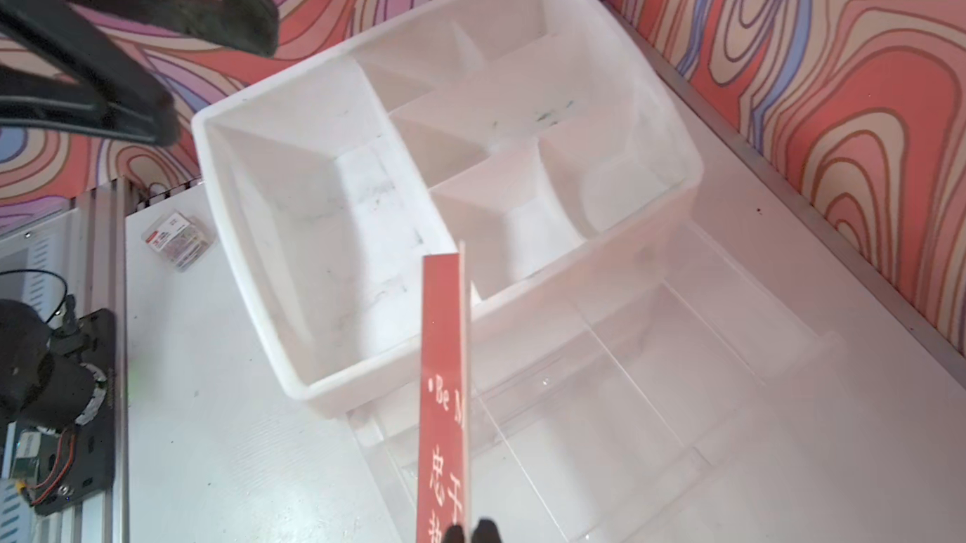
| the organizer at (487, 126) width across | 0.24 m. |
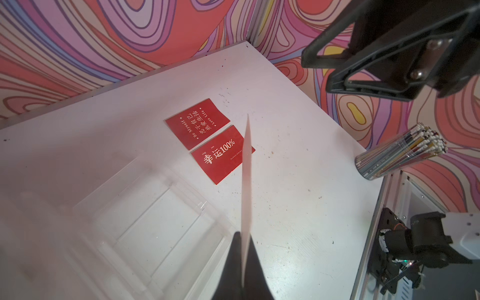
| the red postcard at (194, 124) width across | 0.10 m. |
